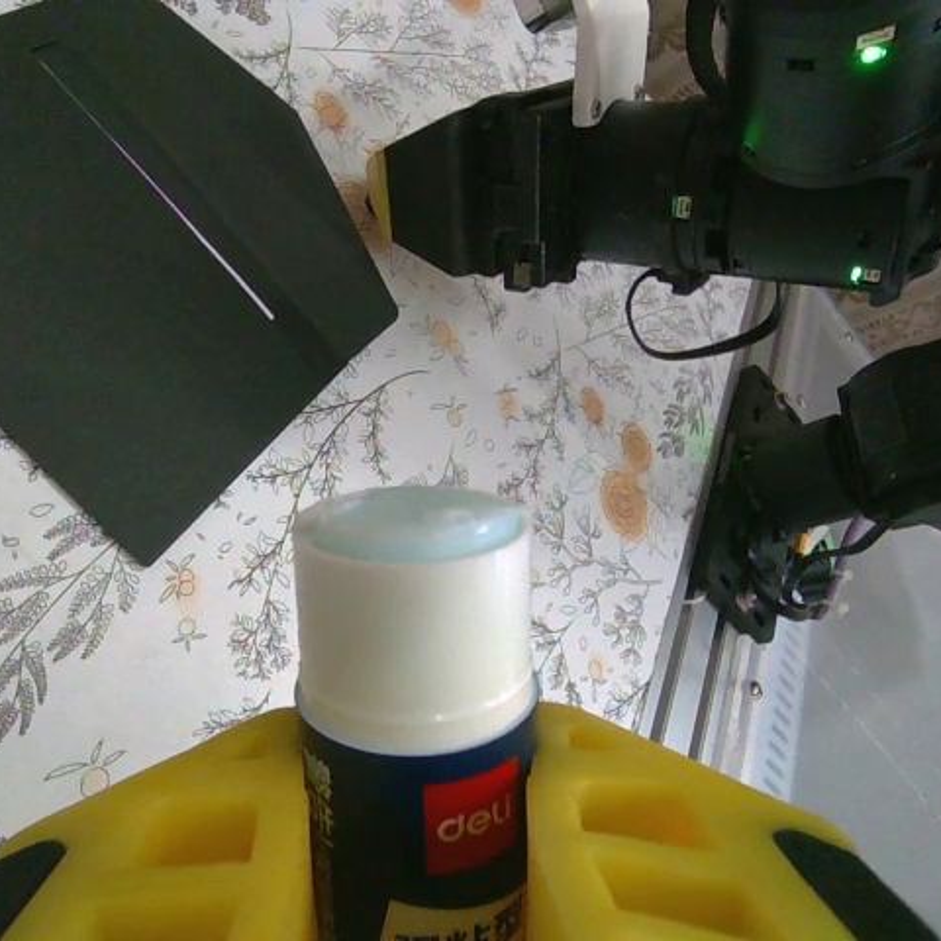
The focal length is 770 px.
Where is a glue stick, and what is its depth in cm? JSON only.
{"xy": [416, 691], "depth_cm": 7.1}
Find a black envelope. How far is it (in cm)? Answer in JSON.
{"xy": [93, 216], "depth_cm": 26.8}
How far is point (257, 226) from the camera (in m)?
0.311
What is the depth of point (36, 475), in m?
0.233
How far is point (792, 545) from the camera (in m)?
0.490
